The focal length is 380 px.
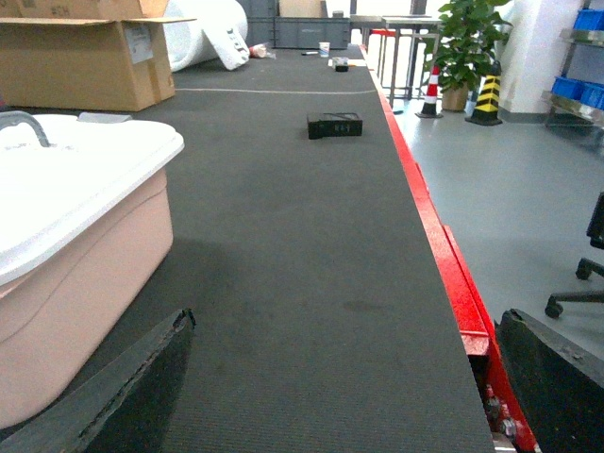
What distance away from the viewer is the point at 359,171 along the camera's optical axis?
75.7 cm

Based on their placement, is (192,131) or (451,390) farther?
(192,131)

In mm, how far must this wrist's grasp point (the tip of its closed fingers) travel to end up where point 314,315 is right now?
308

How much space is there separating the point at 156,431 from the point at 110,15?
1.316 metres

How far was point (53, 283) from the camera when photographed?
0.913 ft

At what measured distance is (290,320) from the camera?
396mm

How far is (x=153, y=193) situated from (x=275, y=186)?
1.008 ft

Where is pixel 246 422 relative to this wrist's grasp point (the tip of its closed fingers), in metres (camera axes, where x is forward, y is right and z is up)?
(0.201, -0.057, -0.126)

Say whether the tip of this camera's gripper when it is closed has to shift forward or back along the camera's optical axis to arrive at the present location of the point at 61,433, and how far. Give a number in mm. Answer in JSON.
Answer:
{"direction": "back", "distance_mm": 38}

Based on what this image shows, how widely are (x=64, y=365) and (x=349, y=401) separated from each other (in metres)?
0.233

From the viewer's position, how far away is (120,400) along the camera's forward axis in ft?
0.239

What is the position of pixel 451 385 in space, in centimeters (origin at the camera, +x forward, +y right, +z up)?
(32.9, 12.5, -13.1)

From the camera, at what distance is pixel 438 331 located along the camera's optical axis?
1.254ft

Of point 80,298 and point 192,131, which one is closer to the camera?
point 80,298

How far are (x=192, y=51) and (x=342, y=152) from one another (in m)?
1.323

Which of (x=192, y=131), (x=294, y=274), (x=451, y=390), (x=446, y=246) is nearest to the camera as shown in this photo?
(x=451, y=390)

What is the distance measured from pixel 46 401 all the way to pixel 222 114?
0.977 meters

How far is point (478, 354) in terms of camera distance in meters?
0.369

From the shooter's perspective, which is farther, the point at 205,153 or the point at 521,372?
the point at 205,153

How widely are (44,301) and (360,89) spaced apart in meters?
1.412

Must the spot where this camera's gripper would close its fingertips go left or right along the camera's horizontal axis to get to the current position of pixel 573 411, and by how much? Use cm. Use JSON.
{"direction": "right", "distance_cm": 4.2}

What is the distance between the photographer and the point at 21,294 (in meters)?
0.251

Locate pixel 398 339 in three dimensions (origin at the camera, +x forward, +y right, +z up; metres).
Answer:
(0.374, 0.090, -0.102)

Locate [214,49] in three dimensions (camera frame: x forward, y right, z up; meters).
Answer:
(2.013, -0.492, 0.991)

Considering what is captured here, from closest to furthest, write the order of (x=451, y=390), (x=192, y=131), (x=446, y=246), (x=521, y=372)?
(x=521, y=372) < (x=451, y=390) < (x=446, y=246) < (x=192, y=131)

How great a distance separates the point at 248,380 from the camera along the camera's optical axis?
0.335m

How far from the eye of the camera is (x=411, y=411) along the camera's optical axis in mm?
308
